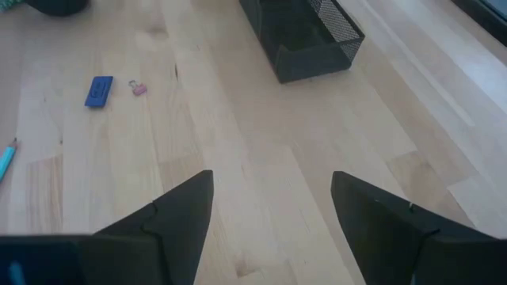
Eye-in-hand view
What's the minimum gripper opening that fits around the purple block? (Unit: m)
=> Around 0.025 m.
